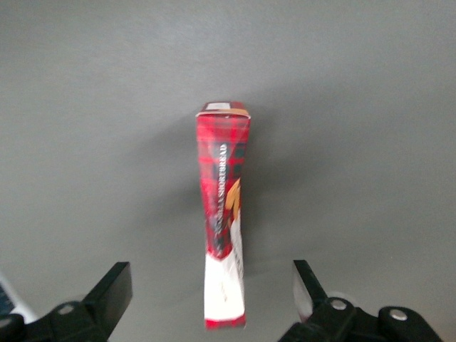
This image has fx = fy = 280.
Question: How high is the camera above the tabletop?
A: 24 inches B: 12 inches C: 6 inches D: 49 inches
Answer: B

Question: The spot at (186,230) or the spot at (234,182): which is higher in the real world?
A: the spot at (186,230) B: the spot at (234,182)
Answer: B

